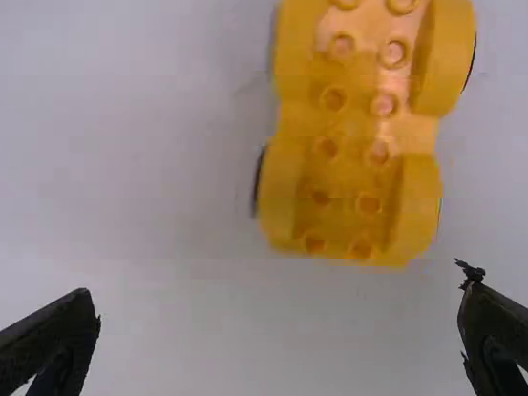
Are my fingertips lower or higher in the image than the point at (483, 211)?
lower
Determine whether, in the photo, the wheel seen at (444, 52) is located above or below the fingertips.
above
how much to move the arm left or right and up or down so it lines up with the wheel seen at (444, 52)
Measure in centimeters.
right by 4.8 cm, up by 5.6 cm
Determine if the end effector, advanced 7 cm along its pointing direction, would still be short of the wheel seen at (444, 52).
no
